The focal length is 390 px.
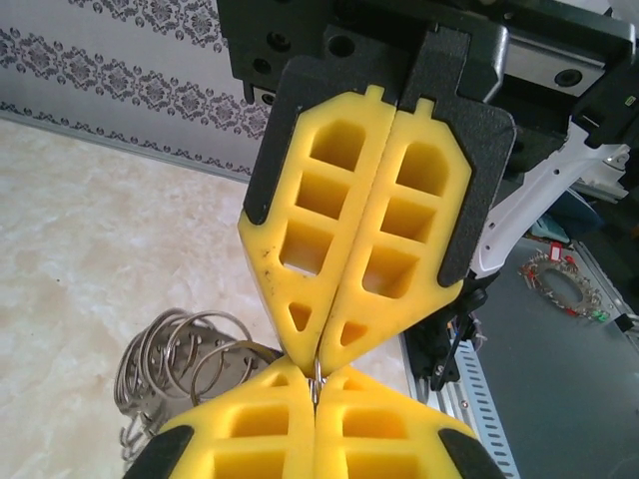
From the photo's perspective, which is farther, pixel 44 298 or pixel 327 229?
pixel 44 298

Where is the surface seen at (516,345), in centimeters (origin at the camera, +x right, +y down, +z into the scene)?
(32.8, 16.6, 62.8)

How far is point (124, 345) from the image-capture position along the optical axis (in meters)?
0.423

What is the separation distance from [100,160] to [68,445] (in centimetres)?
42.5

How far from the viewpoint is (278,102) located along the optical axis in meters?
0.086

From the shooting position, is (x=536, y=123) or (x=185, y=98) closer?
(x=536, y=123)

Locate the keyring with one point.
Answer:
(171,353)

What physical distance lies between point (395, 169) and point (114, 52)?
0.697 m

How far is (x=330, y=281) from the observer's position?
8.6 centimetres

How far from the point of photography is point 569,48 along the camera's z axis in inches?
3.76

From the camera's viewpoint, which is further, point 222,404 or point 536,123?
point 536,123

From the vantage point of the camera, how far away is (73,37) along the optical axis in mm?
607

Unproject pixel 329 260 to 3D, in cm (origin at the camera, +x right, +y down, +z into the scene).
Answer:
(0.4, 0.4, 8.6)

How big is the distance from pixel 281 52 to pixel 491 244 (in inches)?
16.39

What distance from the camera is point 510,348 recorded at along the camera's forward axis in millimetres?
620

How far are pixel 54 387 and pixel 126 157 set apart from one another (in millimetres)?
388

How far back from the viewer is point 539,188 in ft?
1.316

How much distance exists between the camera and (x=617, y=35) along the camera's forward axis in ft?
0.300
